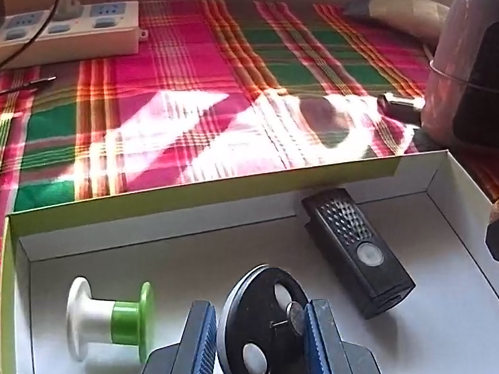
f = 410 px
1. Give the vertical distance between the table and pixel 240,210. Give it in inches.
0.6
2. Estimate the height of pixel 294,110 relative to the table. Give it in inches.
0.0
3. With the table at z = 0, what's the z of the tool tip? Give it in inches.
1.9
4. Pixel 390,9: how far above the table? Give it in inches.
1.1
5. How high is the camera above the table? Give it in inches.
6.6
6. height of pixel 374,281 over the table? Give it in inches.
0.9
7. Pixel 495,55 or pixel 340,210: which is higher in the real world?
pixel 495,55
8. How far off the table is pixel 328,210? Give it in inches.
1.0
